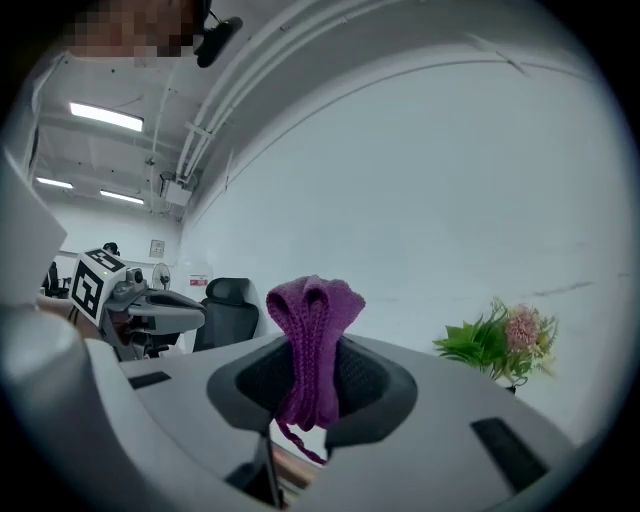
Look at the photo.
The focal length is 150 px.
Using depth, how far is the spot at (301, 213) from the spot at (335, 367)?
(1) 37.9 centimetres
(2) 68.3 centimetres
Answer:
(2) 68.3 centimetres
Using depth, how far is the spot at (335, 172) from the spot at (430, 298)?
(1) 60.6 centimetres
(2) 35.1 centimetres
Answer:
(1) 60.6 centimetres
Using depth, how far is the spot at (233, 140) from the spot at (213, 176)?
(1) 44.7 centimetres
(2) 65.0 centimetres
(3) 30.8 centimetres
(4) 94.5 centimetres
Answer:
(2) 65.0 centimetres
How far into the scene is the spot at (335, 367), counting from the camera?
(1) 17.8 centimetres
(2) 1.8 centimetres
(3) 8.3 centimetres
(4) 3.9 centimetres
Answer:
(3) 8.3 centimetres
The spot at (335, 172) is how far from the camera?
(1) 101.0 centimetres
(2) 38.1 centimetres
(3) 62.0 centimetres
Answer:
(3) 62.0 centimetres
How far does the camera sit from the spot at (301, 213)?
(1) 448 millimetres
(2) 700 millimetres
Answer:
(2) 700 millimetres
